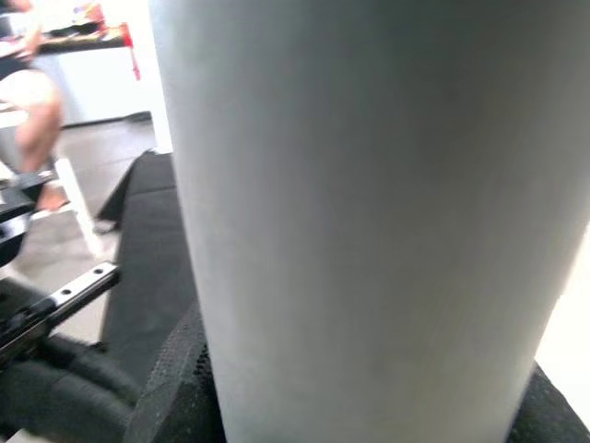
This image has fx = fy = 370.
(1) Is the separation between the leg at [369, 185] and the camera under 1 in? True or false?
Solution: False
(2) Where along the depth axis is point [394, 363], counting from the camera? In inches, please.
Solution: 2.0 in
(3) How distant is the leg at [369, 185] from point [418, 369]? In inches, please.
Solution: 1.1 in
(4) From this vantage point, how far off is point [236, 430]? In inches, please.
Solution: 2.5 in
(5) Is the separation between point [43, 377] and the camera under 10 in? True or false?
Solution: True
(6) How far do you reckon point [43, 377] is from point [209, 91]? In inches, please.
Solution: 7.0 in
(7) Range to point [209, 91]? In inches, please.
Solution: 1.7 in
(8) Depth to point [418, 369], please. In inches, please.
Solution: 2.1 in
